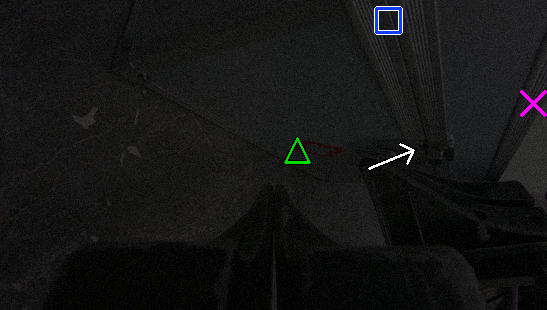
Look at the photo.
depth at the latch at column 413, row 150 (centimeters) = 17.4
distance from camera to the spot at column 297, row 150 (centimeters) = 21.8
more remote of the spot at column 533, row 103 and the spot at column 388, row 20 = spot at column 533, row 103
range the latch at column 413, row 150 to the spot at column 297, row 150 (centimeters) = 8.2
